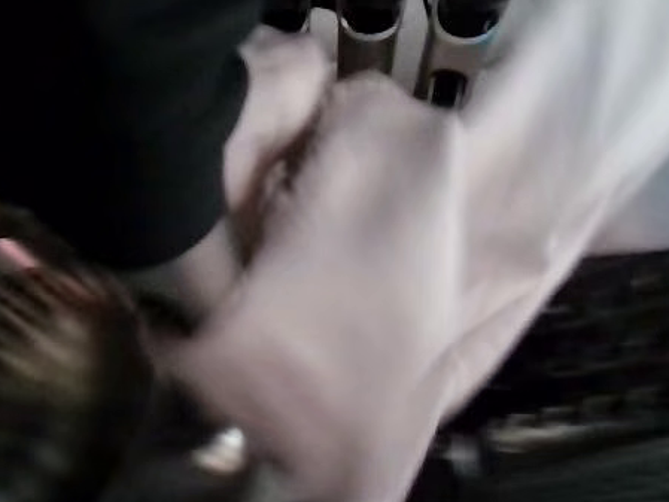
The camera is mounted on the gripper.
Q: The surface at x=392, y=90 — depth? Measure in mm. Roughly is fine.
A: 99
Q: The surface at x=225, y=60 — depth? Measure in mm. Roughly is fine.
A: 69
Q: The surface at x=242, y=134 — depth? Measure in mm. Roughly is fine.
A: 85
